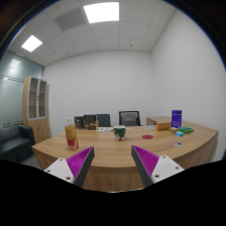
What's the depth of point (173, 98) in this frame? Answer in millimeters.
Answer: Approximately 1373 mm.
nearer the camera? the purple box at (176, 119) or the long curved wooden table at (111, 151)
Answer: The closer one is the long curved wooden table.
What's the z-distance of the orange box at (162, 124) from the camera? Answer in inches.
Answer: Estimated at 29.1 in.
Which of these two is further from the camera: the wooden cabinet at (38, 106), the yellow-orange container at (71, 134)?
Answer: The wooden cabinet is further away.
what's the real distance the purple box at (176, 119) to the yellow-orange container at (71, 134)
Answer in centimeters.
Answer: approx 92.1 cm
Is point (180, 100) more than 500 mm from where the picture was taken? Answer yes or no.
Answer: Yes
